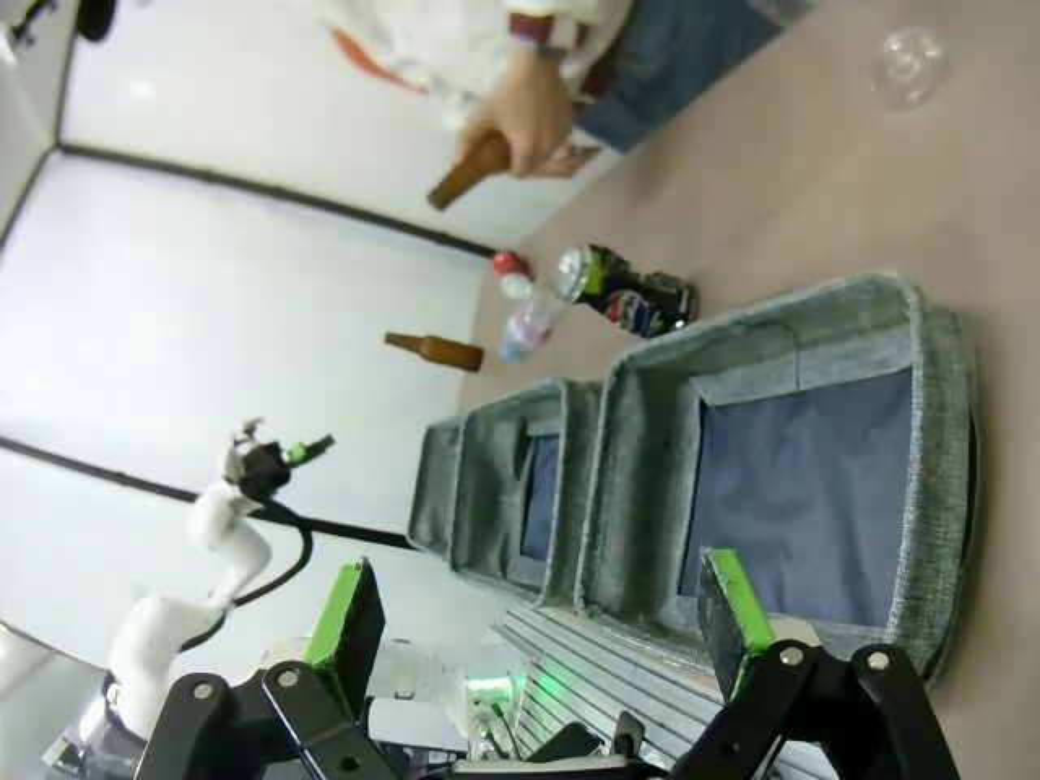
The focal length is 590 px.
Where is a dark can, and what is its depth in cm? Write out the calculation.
Position in the image: (647, 304)
Opposite edges: (613, 322), (634, 272)
Apparent size = √((634 - 613)² + (322 - 272)²) = 54 px
True size ≈ 4.9 cm
Depth = focal length × true size / apparent size = 590 × 4.9 / 54 = 53.5 cm
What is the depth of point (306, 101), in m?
1.375
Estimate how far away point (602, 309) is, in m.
0.530
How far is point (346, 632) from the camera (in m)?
0.111
